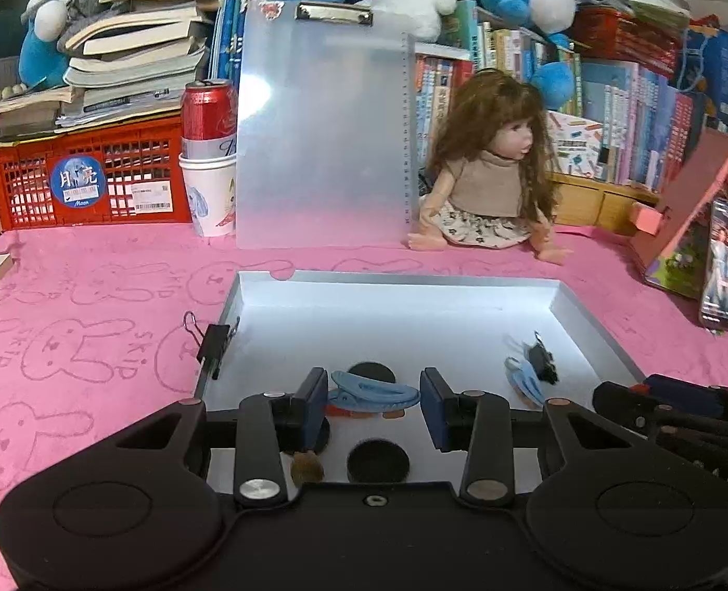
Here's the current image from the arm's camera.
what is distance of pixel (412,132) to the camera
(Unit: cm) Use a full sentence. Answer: From the look of it, pixel (412,132) is 46.2 centimeters from the camera.
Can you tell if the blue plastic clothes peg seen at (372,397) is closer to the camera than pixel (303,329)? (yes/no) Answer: yes
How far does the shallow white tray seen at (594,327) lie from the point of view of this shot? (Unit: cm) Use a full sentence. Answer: The distance between the lens and the shallow white tray seen at (594,327) is 29.1 centimeters.
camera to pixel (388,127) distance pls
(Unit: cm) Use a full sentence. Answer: Pixel (388,127) lies at roughly 45.3 centimeters from the camera.
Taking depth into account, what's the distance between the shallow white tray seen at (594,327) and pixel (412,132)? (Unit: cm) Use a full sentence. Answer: The distance from the shallow white tray seen at (594,327) to pixel (412,132) is 32.1 centimeters.
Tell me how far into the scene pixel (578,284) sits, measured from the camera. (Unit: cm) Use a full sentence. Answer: In camera coordinates, pixel (578,284) has a depth of 42.0 centimeters.
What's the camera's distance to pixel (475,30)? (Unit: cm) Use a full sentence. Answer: Pixel (475,30) sits 44.9 centimeters from the camera.
